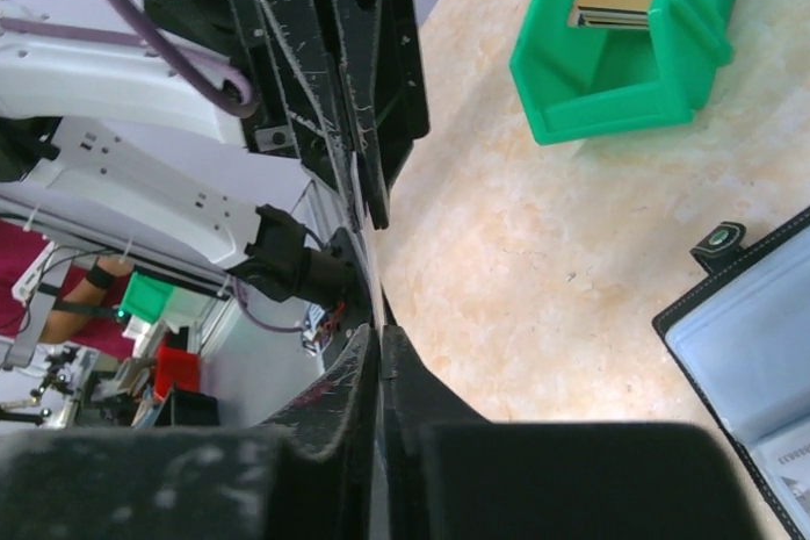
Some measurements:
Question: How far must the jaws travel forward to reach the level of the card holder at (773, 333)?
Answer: The remaining forward travel before the fingers are even with the card holder at (773, 333) is 5cm.

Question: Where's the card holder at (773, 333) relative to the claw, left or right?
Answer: To center on the card holder at (773, 333), the arm must translate right.

